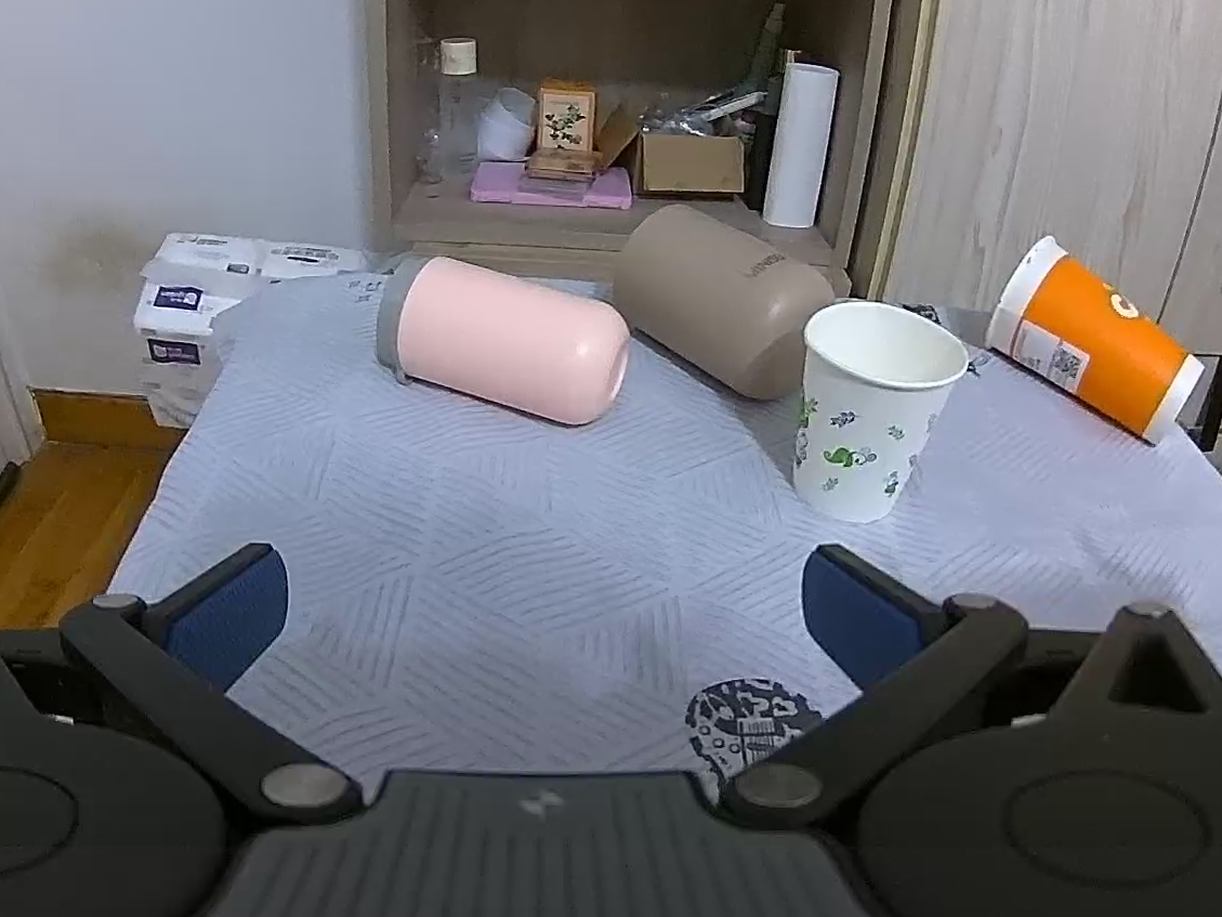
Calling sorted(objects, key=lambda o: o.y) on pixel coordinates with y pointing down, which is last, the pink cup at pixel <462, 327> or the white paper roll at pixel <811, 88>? the pink cup
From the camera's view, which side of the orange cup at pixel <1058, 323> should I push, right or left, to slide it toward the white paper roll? right
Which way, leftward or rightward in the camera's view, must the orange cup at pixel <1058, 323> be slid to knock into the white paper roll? leftward
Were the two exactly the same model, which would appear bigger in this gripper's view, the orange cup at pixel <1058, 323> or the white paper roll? the orange cup
